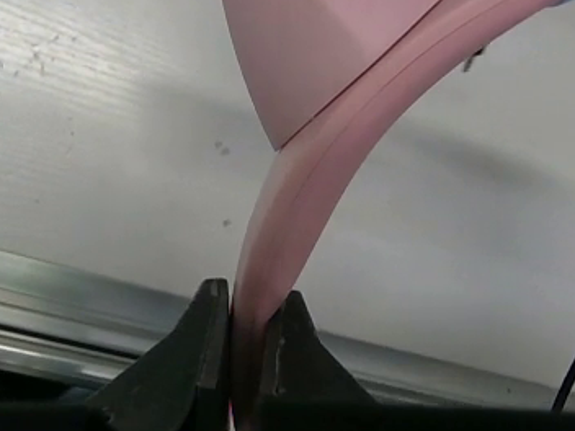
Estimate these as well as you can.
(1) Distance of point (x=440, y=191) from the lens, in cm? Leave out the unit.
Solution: 38.0
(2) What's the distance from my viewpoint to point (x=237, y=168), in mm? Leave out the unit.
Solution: 348
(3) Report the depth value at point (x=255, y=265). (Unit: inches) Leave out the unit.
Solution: 4.7
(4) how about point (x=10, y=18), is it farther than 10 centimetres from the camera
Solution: yes
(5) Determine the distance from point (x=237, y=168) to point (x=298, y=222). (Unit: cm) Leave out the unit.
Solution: 23.6
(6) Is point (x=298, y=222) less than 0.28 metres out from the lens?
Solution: yes
